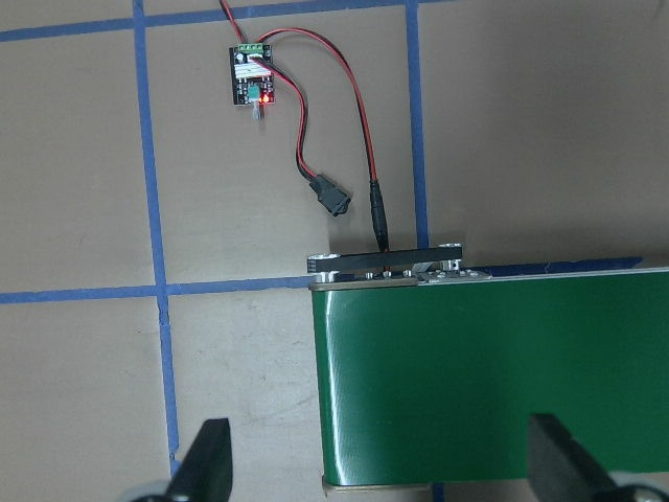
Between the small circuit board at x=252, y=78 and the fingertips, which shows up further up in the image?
The small circuit board at x=252, y=78 is further up in the image.

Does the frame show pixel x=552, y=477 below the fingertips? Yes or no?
Yes.

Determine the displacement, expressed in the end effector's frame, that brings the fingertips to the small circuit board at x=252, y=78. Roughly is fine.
The hand-frame displacement from the fingertips to the small circuit board at x=252, y=78 is 9 cm left, 18 cm up and 28 cm forward.

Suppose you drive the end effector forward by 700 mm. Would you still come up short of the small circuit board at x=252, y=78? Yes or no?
No.

